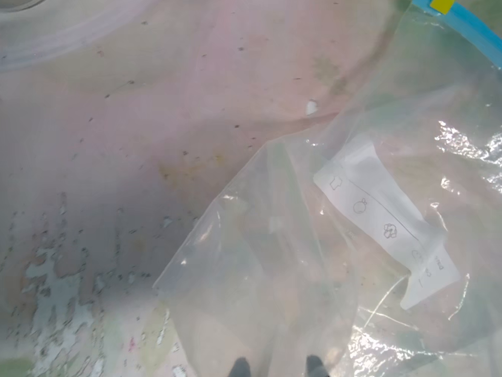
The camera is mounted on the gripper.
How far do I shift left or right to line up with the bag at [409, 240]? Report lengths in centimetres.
9.8 to the right
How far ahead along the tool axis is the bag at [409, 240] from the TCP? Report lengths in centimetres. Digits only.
9.8
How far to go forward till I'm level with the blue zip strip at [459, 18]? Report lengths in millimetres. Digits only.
166
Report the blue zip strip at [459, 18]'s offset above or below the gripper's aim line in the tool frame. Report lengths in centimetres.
12.5 up
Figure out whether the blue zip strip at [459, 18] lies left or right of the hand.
right
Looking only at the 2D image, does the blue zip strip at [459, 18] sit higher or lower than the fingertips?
higher
